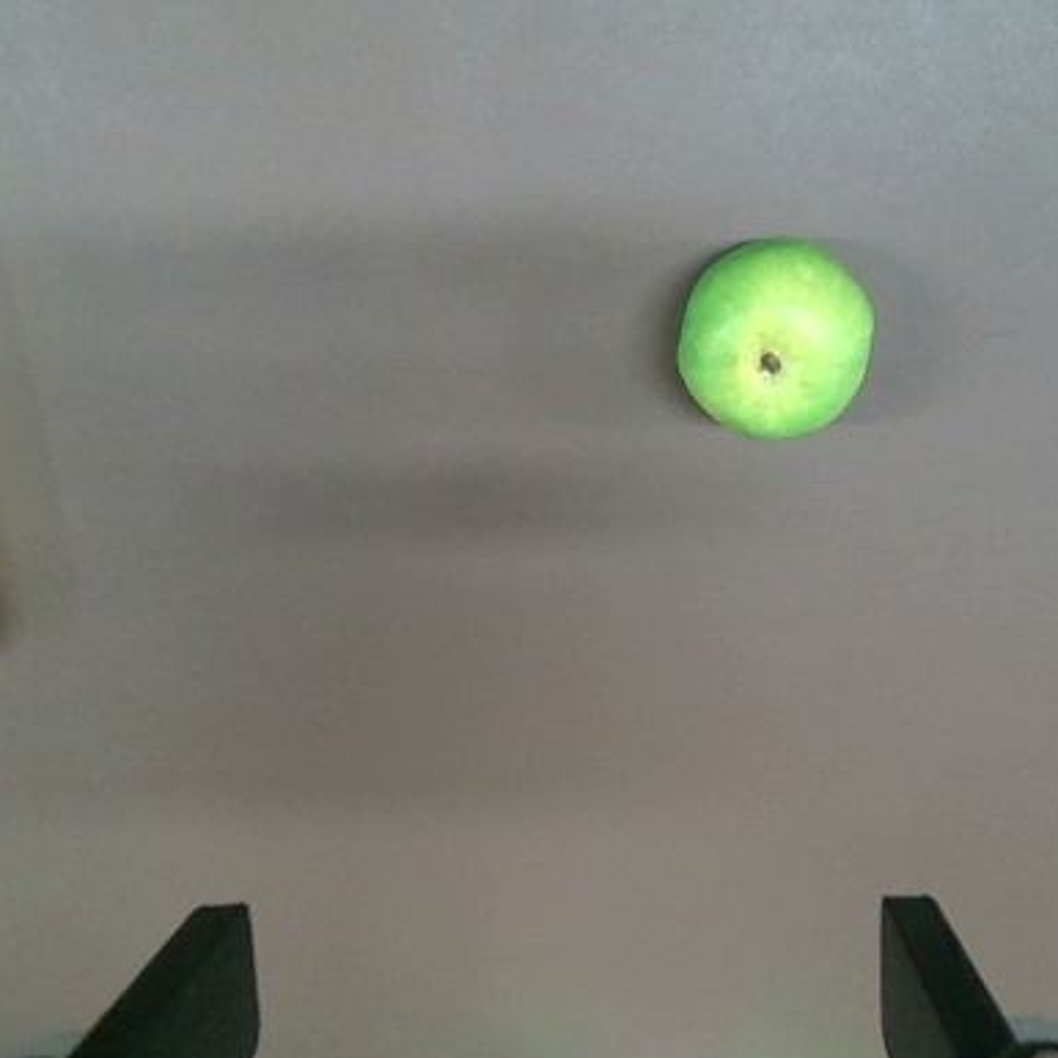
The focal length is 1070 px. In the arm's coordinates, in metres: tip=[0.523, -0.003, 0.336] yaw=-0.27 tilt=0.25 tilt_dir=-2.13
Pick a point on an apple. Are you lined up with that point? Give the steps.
Apple: at (781, 322)
Going straight down, the gripper lands at: (660, 403)
Offset right in the image ≈ 0.049 m
Offset up in the image ≈ 0.046 m
Image right, in the arm's axes = (cos(yaw), sin(yaw)) = (cos(-0.27), sin(-0.27)) = (0.964, -0.267)
Image up, in the arm's axes = (-sin(yaw), cos(yaw)) = (0.267, 0.964)
Move = offset right * image right + offset up * image up = 0.049 * (0.964, -0.267) + 0.046 * (0.267, 0.964) = (0.060, 0.031) m
Target = tip + move = (0.523, -0.003) + (0.060, 0.031) = (0.583, 0.028) m
Length of the move = sqrt(0.060^2 + 0.031^2) = 0.068 m
Lined up (within 0.02 m)? 0.068 >= 0.02, so no
